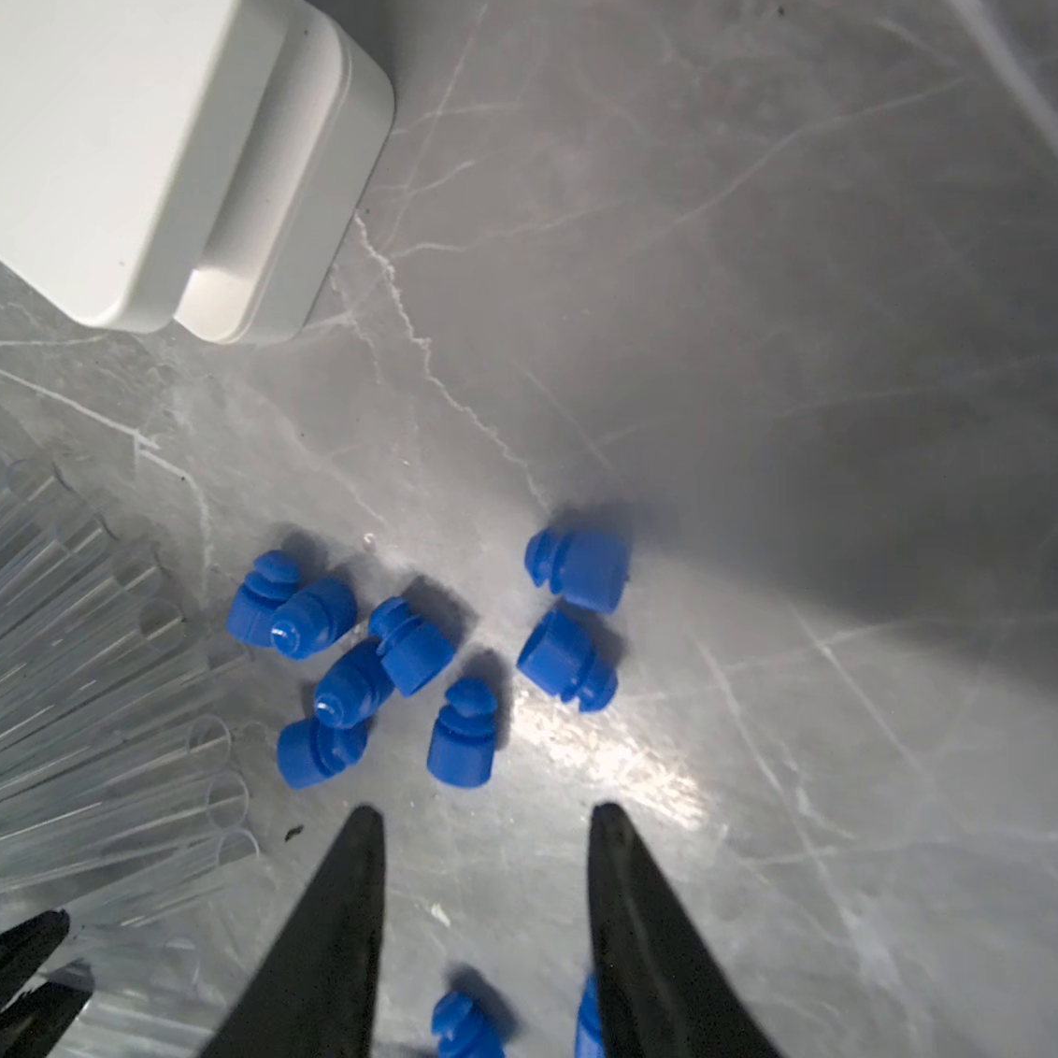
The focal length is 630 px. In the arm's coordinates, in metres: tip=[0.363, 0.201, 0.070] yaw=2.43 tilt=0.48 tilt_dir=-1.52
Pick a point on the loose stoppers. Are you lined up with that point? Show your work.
Loose stoppers: pixel (385, 656)
Spot straight below the gripper: (552, 683)
Gap right in the picture ~ -0.036 m
Gap up in the picture ~ 0.006 m
Picture right, in the arm's axes = (cos(yaw), sin(yaw)) = (cos(2.43), sin(2.43)) = (-0.757, 0.653)
Picture up, in the arm's axes = (-sin(yaw), cos(yaw)) = (-0.653, -0.757)
Move = gap right * picture right + gap up * picture up = -0.036 * (-0.757, 0.653) + 0.006 * (-0.653, -0.757) = (0.023, -0.028) m
Goal = tip + move = (0.363, 0.201) + (0.023, -0.028) = (0.386, 0.173) m
Length of the move = sqrt(0.023**2 + (-0.028)**2) = 0.036 m
Lined up (within 0.02 m)? 0.036 >= 0.02, so no
